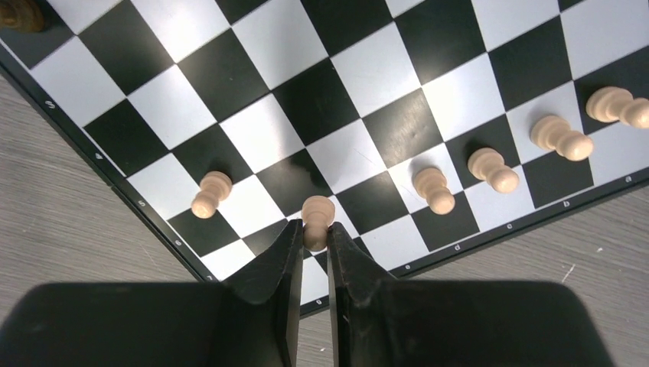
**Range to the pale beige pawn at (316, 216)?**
~147 mm

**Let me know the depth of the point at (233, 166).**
~175 mm

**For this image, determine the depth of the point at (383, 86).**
~155 mm

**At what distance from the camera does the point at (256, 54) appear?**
~149 mm

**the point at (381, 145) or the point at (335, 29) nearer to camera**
The point at (335, 29)

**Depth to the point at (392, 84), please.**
~154 mm

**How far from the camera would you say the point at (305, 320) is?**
~253 mm

